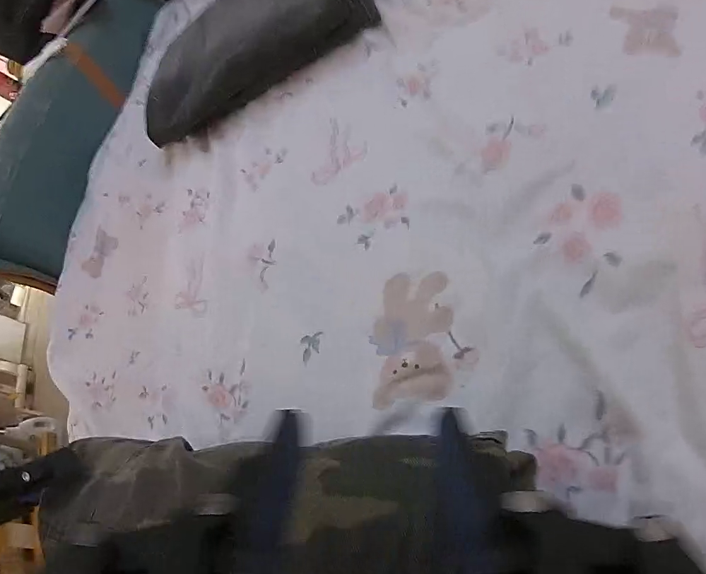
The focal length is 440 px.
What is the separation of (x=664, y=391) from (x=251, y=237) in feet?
0.92

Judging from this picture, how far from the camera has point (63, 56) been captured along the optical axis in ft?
1.97

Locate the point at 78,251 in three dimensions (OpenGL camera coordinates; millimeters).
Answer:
(-352, 50, -475)

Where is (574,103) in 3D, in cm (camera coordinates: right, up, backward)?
(12.4, 10.6, -20.8)

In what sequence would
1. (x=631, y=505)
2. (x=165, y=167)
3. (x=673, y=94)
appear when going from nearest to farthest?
(x=631, y=505), (x=673, y=94), (x=165, y=167)

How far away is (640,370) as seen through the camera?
149mm

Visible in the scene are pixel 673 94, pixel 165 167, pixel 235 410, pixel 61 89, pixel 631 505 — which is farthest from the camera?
pixel 61 89

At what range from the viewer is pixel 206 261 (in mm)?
340

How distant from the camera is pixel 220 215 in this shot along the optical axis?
35.1cm

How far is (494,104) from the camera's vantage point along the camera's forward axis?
0.24m

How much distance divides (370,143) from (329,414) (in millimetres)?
178

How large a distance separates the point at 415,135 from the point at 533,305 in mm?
137

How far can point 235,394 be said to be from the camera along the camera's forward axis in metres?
0.27

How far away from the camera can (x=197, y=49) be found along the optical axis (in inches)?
15.16

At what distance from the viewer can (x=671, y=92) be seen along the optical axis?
6.88 inches

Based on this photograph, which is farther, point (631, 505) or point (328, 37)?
point (328, 37)

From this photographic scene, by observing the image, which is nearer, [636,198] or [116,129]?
[636,198]

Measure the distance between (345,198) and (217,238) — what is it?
4.90 inches

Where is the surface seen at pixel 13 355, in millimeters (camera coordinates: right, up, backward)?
(-1970, -357, -1916)

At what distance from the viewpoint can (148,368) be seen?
0.34 meters

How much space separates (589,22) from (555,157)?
0.394 feet

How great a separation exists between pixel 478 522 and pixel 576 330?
0.13m

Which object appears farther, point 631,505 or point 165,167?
point 165,167
